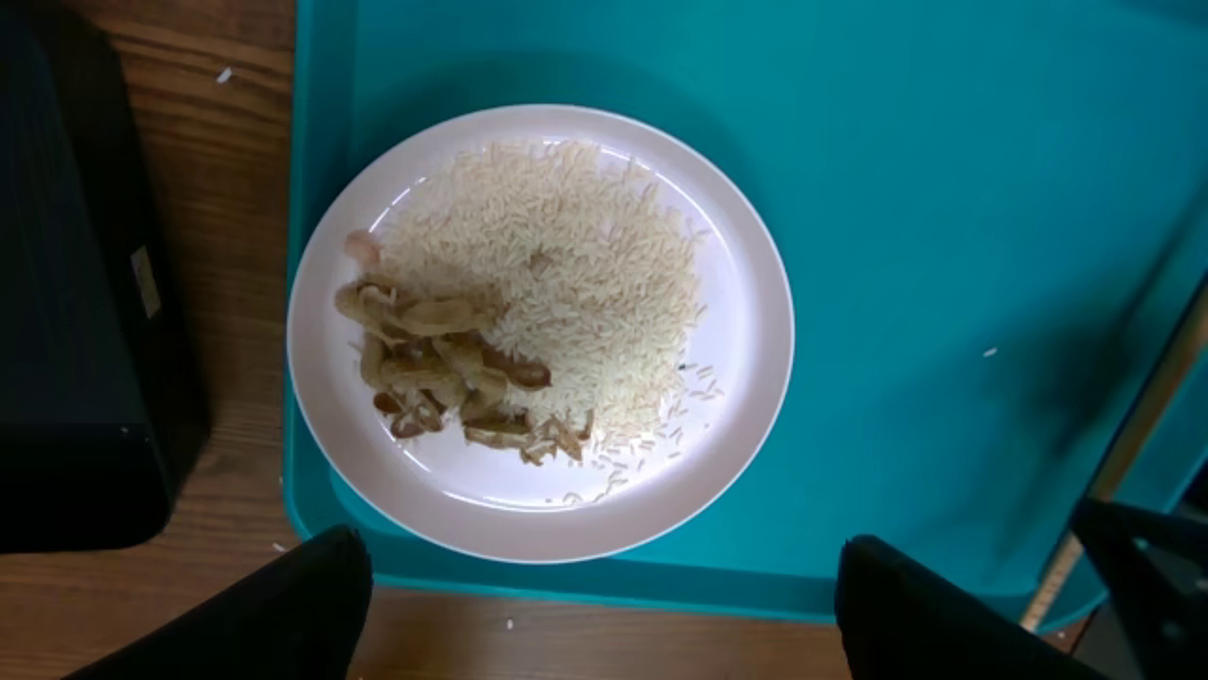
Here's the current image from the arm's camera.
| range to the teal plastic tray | 0.228 metres. |
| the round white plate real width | 0.184 metres. |
